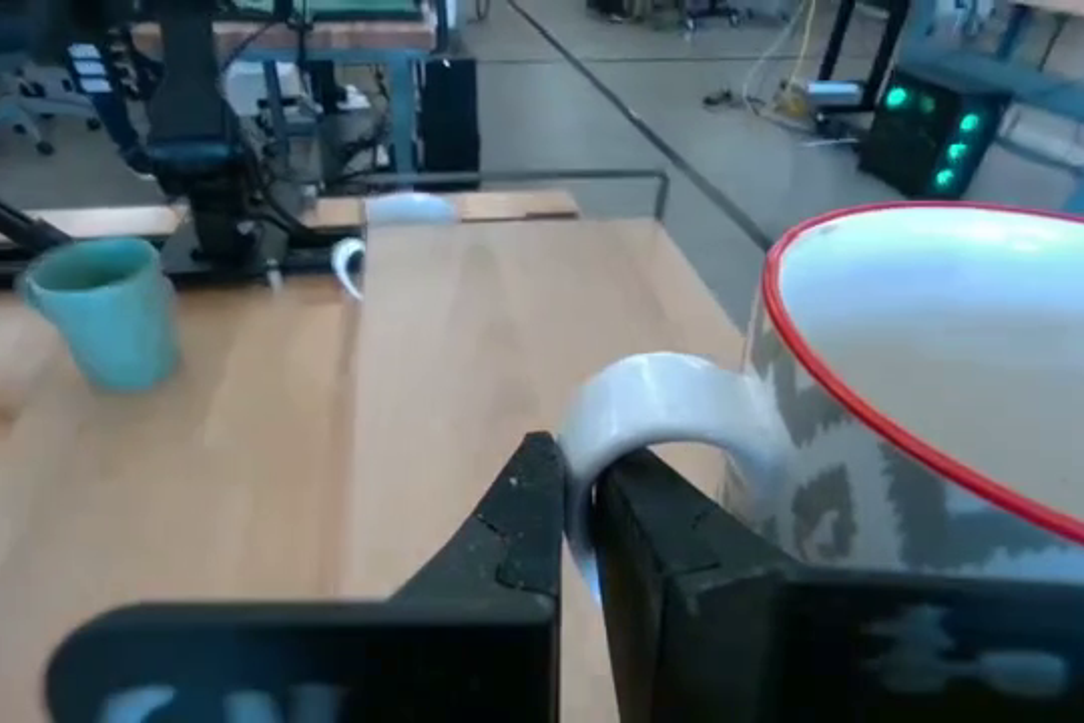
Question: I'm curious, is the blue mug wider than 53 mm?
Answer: Yes.

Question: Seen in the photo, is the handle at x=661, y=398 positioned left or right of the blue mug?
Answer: right

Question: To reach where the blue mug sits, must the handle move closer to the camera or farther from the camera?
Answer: farther

